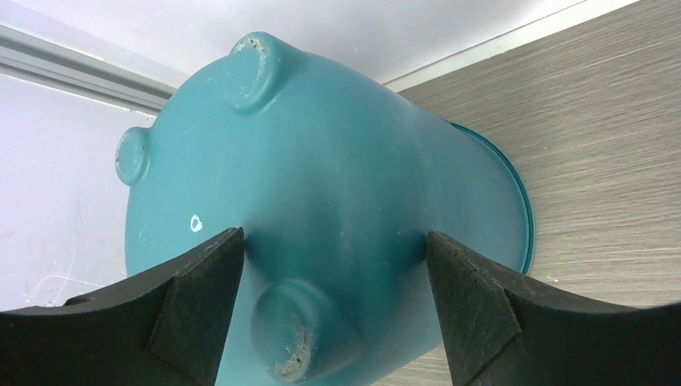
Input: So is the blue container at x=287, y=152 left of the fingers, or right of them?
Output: Left
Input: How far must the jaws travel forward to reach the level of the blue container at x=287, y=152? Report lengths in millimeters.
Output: About 21 mm
